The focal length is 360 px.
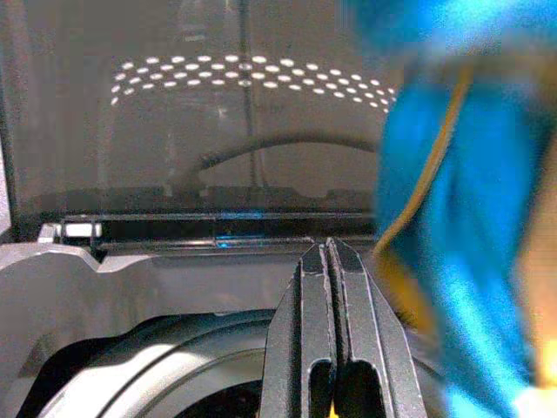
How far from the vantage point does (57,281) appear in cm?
25.9

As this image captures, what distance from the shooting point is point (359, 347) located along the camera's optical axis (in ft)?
0.228

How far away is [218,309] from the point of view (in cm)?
33.8

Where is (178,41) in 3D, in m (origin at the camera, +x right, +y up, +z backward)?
(-0.078, 0.128, -0.270)

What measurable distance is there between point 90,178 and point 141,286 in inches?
3.90

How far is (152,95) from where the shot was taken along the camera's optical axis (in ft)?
0.924

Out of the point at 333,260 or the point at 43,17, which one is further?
the point at 43,17

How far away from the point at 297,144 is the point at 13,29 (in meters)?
0.227

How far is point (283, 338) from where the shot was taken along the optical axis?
0.248 ft

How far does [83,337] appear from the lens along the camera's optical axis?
0.286 m

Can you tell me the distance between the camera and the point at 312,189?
13.73 inches

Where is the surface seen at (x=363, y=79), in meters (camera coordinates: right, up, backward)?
(0.076, 0.118, -0.324)

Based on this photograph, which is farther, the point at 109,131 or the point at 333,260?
the point at 109,131

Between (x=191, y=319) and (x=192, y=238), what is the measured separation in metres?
0.118

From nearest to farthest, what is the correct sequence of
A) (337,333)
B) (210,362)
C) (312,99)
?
(337,333)
(312,99)
(210,362)

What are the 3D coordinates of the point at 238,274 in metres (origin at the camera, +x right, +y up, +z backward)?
(-0.038, -0.062, -0.329)

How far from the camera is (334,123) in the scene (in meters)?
0.334

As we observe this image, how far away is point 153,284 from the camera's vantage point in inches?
12.09

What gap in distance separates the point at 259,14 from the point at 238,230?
0.594 feet

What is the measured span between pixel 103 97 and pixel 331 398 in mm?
277

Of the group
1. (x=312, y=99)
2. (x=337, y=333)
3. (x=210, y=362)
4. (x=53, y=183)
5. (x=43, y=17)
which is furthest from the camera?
(x=210, y=362)

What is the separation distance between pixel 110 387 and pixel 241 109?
0.884 ft
